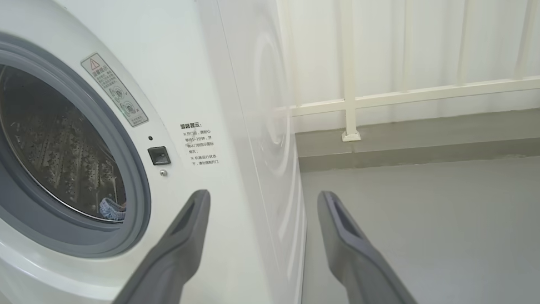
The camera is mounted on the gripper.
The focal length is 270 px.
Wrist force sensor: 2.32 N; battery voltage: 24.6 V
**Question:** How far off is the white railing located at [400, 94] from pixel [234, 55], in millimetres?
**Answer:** 1008

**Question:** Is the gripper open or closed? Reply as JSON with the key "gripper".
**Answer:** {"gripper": "open"}

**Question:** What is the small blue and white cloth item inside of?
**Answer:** The washing machine drum

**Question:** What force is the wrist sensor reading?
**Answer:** The wrist force sensor is reading 2.32 N.

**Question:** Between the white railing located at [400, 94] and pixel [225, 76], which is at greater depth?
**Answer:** white railing located at [400, 94]

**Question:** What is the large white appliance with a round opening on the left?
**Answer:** A front-loading washing machine

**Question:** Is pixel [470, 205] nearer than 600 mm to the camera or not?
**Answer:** No

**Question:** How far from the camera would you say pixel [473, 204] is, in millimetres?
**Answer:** 814

